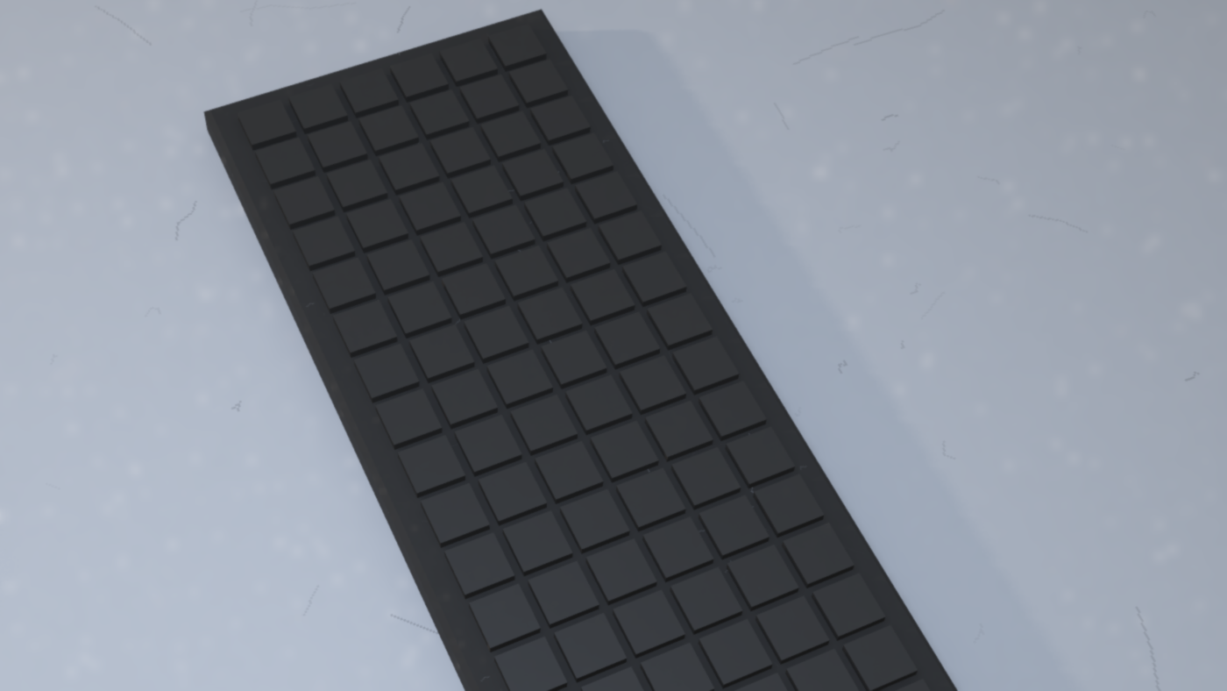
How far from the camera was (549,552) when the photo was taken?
23.27 inches

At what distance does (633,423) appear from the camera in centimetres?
61.9

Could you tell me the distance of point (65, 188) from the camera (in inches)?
26.97

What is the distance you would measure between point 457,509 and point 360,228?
0.373 ft

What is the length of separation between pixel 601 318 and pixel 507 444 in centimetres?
5.8

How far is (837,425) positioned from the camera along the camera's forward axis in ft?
2.107

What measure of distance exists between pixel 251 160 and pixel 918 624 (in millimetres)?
274

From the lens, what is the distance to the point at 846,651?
0.577m

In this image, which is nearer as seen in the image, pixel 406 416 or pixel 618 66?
pixel 406 416

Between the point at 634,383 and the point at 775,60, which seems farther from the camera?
the point at 775,60

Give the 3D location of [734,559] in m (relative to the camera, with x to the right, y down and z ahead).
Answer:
(0.036, 0.065, 0.596)

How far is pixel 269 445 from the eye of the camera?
628 mm

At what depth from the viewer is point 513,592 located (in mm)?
583

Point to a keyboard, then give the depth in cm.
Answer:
[553,386], 62.9 cm

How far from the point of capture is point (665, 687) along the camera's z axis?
1.862 feet

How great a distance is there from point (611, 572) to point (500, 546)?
34 millimetres

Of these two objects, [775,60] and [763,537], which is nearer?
[763,537]

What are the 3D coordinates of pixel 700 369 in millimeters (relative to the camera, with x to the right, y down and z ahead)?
(28, 8, 632)
